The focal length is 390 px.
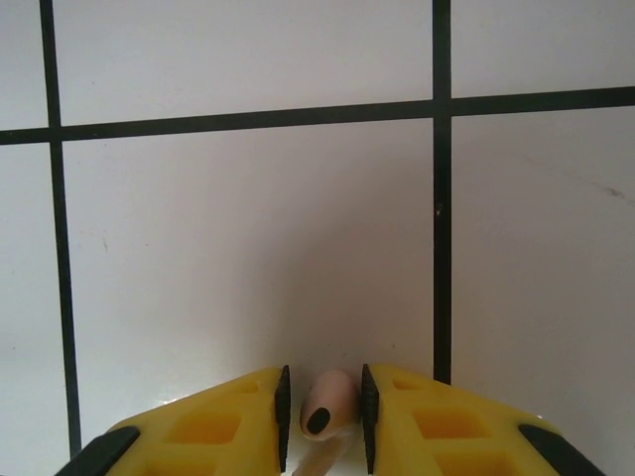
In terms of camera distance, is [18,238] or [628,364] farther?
[18,238]

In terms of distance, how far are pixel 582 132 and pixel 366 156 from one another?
0.150ft

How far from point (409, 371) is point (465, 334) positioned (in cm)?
1.6

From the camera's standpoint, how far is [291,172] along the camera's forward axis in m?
0.09

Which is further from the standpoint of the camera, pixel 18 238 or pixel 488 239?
pixel 18 238

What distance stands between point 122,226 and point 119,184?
1.1 cm

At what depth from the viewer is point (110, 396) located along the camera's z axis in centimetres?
10.7

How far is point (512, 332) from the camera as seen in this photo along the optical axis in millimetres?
87

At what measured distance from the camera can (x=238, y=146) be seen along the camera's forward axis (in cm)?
9.6

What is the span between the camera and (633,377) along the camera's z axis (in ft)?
0.28

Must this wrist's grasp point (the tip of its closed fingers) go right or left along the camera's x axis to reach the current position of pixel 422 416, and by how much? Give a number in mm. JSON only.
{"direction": "right", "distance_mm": 17}

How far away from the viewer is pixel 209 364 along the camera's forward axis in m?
0.10

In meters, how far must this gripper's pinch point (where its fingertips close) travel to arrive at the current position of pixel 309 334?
0.01

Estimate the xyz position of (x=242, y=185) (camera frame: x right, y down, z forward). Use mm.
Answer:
(-18, -14, 96)

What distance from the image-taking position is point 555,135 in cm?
8.3

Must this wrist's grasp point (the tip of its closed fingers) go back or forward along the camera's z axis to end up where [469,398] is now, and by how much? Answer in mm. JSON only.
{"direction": "back", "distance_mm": 21}

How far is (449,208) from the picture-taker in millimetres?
88

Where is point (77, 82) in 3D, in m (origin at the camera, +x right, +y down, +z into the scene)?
(-0.063, -0.042, 0.102)

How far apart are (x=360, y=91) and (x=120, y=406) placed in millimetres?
103

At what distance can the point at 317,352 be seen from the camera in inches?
3.77

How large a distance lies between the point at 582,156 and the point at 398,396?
6.3 centimetres

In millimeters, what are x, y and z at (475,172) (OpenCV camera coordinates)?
(35, -16, 87)

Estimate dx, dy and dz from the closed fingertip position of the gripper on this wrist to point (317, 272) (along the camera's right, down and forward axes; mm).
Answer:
(-2, -27, 1)

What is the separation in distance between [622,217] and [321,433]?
0.262 feet
